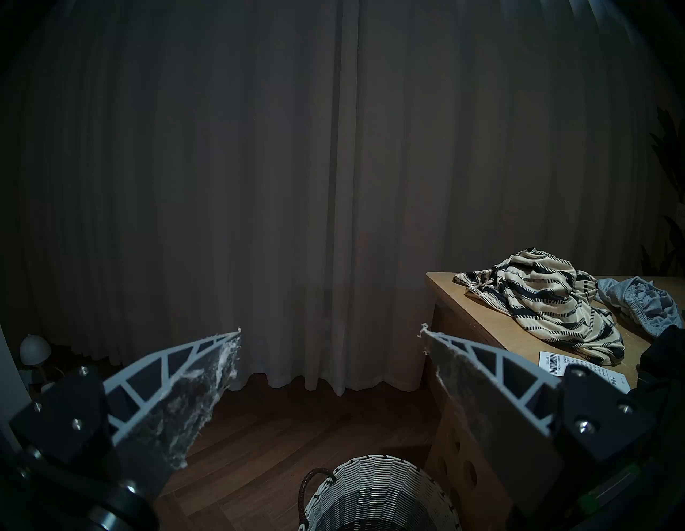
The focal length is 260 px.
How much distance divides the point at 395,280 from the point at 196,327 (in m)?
0.918

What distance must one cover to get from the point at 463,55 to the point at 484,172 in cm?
48.2

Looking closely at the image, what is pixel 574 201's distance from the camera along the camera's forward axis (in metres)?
0.990

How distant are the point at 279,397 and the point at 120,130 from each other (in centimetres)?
133.2

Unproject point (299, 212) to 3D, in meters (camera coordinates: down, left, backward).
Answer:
(-0.204, 0.152, -1.017)

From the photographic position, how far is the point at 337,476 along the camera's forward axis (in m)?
0.516

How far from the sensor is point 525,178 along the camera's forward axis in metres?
1.014

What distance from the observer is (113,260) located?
1046mm

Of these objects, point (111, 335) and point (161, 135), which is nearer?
point (161, 135)

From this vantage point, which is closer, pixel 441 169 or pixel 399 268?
pixel 441 169

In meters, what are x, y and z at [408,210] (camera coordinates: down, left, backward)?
(-0.215, -0.285, -1.029)

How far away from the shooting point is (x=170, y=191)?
37.79 inches

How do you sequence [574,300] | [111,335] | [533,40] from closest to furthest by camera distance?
[574,300] < [533,40] < [111,335]

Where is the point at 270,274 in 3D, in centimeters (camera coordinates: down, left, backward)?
(4.3, 27.9, -106.6)

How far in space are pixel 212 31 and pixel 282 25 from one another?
27.0 cm

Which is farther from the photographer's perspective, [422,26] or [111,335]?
[111,335]

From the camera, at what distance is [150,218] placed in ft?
3.267

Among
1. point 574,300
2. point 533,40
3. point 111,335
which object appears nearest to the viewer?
point 574,300

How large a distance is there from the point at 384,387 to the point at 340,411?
261 millimetres

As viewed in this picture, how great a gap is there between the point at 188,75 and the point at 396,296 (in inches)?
47.96

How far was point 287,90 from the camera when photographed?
88.9cm

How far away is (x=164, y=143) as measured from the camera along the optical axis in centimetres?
90.8

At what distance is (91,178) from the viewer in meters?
0.938
